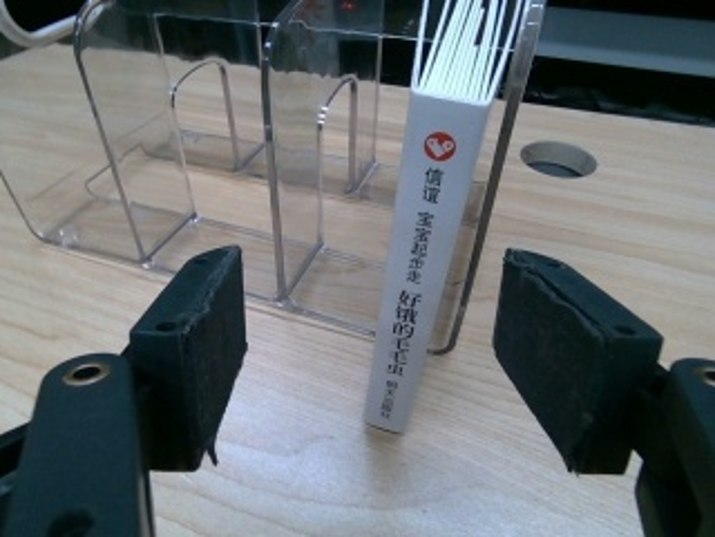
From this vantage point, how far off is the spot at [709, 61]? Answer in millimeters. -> Somewhere near 1435 mm.
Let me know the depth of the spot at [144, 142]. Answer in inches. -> That's 8.9 in.
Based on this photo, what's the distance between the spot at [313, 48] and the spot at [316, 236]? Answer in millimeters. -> I'd say 91 mm.
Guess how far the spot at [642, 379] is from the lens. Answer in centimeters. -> It's about 7.3 cm away.
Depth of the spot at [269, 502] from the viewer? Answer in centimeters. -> Estimated at 16.6 cm.
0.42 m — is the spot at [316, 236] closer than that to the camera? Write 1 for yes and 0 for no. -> 1
